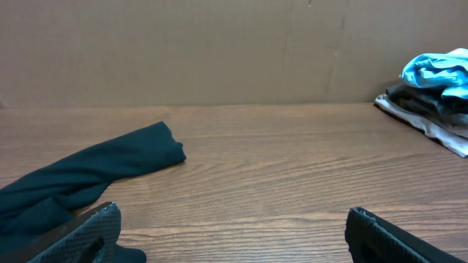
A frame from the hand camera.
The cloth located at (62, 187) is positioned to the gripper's left.
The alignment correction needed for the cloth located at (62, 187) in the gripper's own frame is 23.1 cm to the left and 13.3 cm down.
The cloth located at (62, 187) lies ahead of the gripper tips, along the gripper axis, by 17.9 cm.
